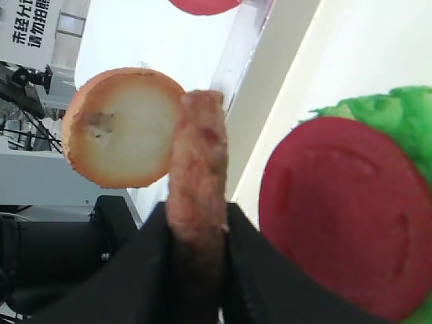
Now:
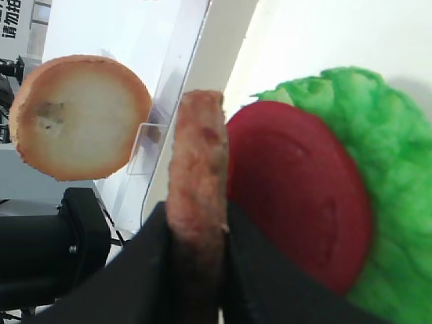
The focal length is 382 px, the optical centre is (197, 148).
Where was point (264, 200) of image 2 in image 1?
[327, 214]
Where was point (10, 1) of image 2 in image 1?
[37, 11]
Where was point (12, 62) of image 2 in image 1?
[40, 71]
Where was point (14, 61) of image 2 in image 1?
[42, 70]
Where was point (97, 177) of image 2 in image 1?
[139, 186]
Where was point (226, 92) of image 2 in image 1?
[274, 106]
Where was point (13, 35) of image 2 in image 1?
[38, 44]
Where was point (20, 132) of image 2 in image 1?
[72, 140]
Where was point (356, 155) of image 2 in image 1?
[427, 173]
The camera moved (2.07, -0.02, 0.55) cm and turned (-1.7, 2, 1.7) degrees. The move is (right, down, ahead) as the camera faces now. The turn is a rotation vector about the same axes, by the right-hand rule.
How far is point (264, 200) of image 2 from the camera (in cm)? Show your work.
In image 1: (327, 214)
Lens distortion: small
With the camera's turn undone = (327, 214) rotated by (1.7, -2, -1.7) degrees = (313, 198)
Shift in x = 313 - 264 = 49 px
Pixels from centre = 313 - 197 = 116 px
Depth = (focal length · move right - pixels from centre · move ahead) / shift = (382 · 2.07 - 116 · 0.55) / 49 = (790.74 - 63.8) / 49 = 726.94 / 49 = 14.8 cm
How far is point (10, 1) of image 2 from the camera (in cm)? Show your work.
In image 1: (37, 11)
Lens distortion: small
With the camera's turn undone = (37, 11) rotated by (1.7, -2, -1.7) degrees = (15, 1)
Shift in x = 15 - 10 = 5 px, too small to triangulate
Estimated depth ≈ 207.4 cm
